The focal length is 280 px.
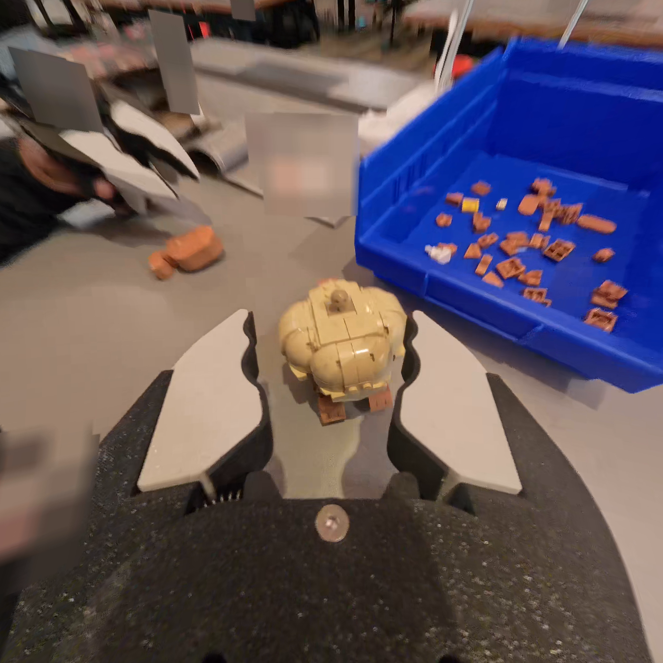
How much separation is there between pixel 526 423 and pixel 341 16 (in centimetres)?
563.2

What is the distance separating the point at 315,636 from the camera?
38 millimetres

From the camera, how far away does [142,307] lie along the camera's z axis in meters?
0.266

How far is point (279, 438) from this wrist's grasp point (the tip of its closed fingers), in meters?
0.104

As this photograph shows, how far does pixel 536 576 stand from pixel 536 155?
44.2cm

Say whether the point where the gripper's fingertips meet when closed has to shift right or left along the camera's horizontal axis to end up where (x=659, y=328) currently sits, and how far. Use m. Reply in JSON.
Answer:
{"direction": "right", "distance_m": 0.201}

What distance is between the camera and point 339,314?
0.144 meters

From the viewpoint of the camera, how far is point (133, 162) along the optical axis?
0.251 metres

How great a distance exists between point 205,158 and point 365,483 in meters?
0.468

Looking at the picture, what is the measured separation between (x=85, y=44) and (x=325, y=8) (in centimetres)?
571.1

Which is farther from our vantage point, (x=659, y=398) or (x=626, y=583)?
(x=659, y=398)

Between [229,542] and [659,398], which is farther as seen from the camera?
[659,398]

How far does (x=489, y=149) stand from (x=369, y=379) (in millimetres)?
388

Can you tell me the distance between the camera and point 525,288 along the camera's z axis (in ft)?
0.788

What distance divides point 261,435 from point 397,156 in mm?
225

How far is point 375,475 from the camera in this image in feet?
0.584

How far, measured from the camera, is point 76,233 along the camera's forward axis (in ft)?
1.097

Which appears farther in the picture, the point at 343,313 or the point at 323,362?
the point at 343,313

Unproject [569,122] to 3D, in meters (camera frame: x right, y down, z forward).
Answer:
(0.258, -0.227, 0.302)

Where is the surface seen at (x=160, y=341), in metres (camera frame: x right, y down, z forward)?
(-0.150, 0.009, 0.244)

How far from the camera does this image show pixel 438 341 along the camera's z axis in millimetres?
104

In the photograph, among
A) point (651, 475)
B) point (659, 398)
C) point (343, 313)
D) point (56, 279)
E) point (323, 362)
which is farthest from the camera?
point (56, 279)

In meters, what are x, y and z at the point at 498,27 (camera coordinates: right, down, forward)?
(0.676, -1.234, 1.128)

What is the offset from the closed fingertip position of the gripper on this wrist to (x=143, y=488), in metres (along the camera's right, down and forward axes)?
(-0.039, 0.042, -0.086)

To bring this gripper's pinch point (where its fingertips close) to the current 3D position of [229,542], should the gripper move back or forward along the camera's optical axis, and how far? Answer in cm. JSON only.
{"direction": "back", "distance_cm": 9.7}

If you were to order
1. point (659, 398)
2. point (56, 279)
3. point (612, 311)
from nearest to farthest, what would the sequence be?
point (659, 398) → point (612, 311) → point (56, 279)

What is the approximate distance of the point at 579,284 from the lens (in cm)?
24.3
